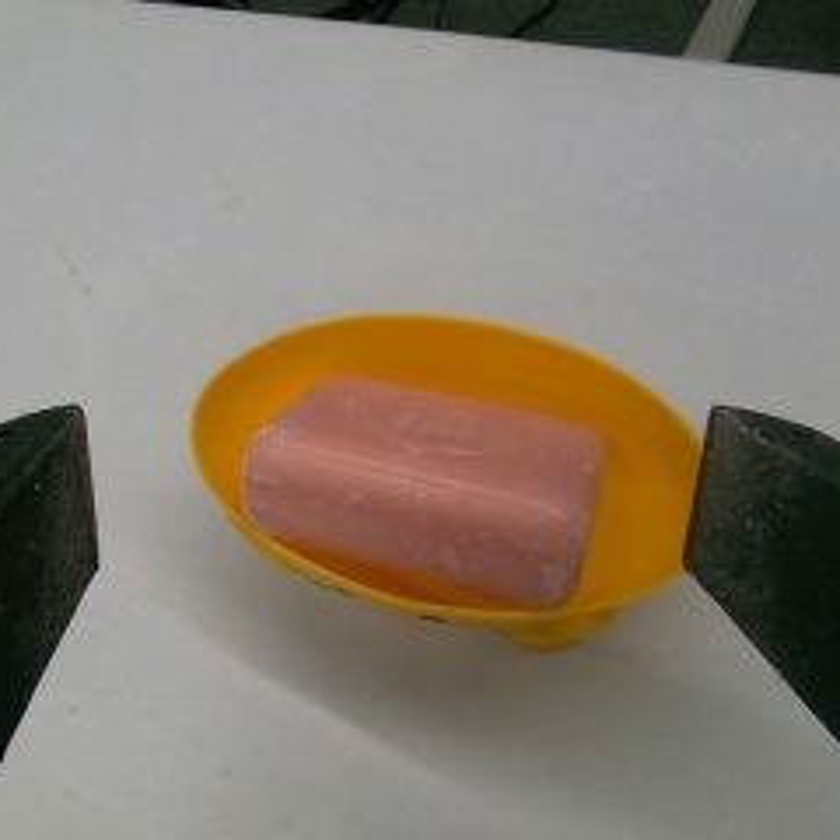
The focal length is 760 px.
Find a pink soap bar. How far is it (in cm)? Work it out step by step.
Position in the image: (425, 481)
Edge pixels: (248, 447), (590, 523)
Span in pixels = √((590 − 248)² + (523 − 447)²) = 350 px
True span ≈ 7.5 cm
Distance = focal length × true span / span in pixels = 760 × 7.5 / 350 = 16.3 cm
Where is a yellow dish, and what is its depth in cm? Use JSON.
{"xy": [446, 355], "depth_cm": 20.4}
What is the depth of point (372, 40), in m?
0.363
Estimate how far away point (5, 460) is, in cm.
8.2
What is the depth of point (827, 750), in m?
0.182
